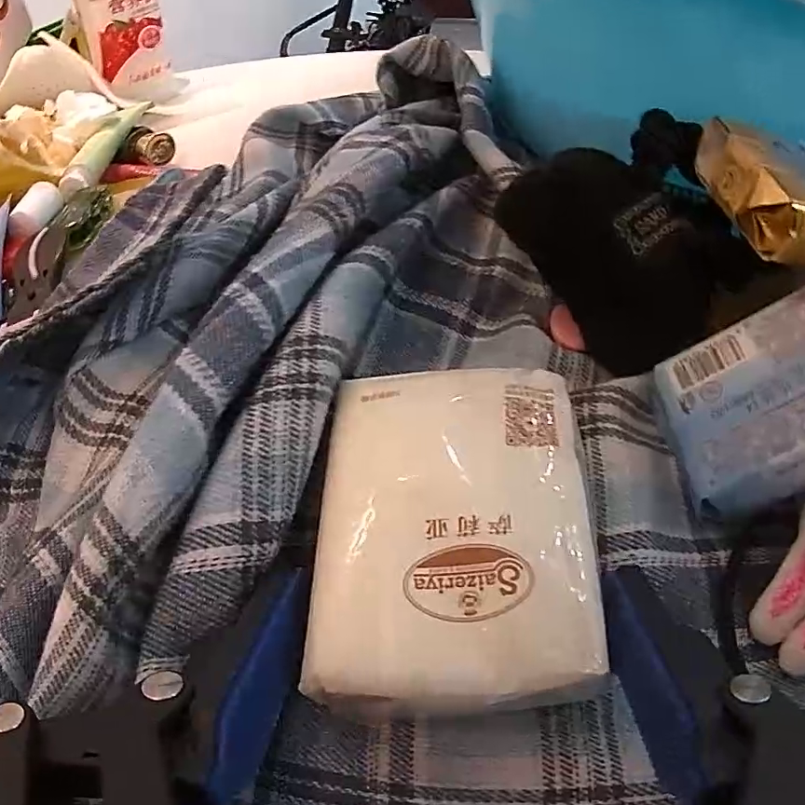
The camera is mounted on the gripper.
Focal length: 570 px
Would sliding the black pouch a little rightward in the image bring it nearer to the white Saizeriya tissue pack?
no
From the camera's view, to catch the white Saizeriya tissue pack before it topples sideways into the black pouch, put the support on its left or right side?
right
